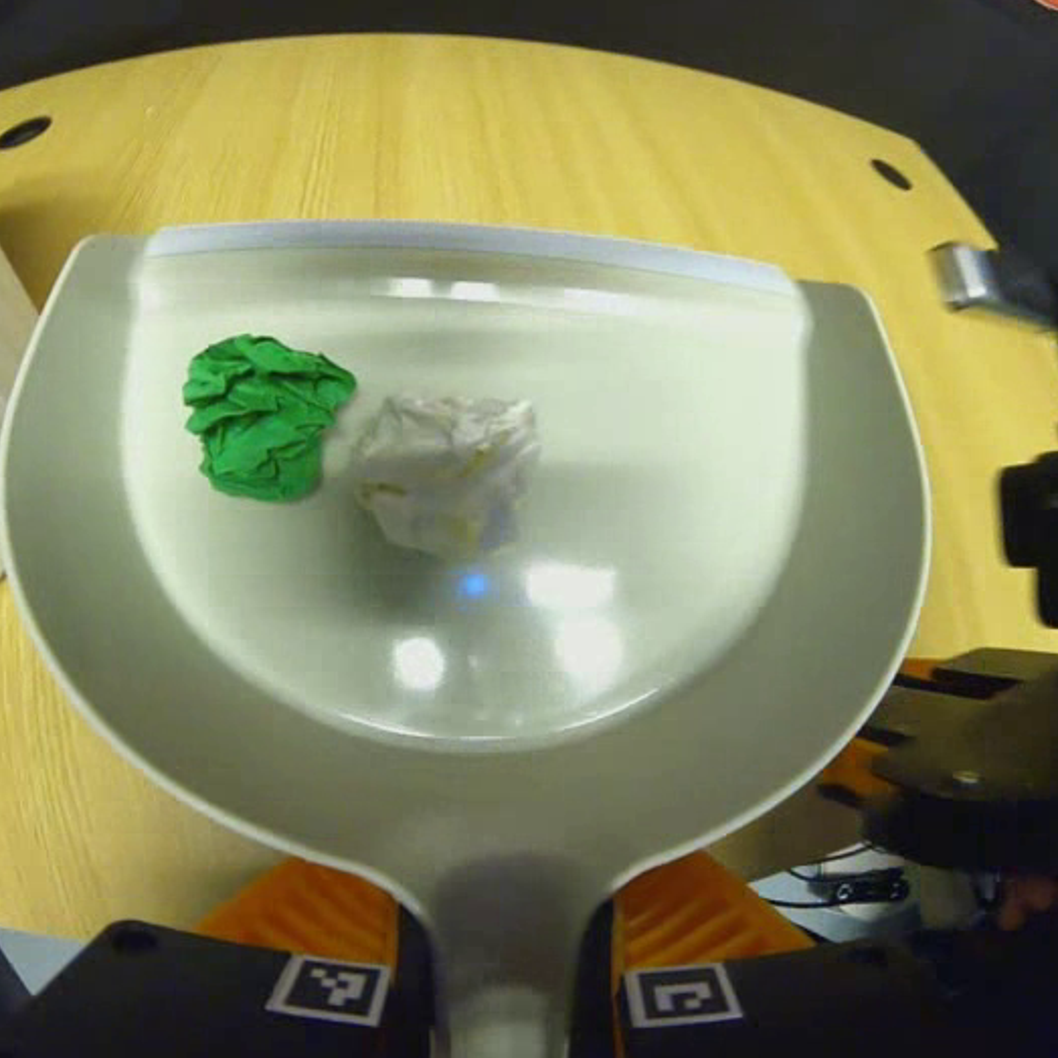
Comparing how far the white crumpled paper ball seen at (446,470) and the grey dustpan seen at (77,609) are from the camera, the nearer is the grey dustpan.
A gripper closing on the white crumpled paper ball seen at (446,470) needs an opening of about 4 cm.
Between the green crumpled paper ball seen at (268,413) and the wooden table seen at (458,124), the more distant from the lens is the wooden table.
